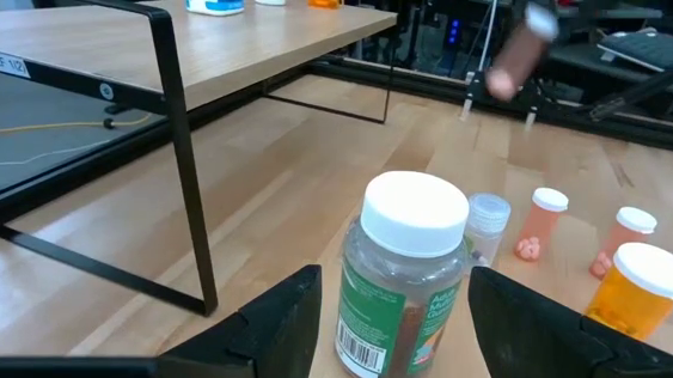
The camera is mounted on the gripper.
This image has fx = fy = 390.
Operator: If the end effector wanted to touch the white cap located at <415, 205>, how should it shift along each of its own axes?
Robot: 0.6 inches to the right / 0.0 inches up / 2.9 inches forward.
Operator: Where does the orange bottle located at <548, 199> sit laterally compared with the fingertips?
Robot: 5.4 inches to the right.
Operator: Approach-axis distance from fingertips to the orange bottle located at <548, 199>, please.
Robot: 7.8 inches.
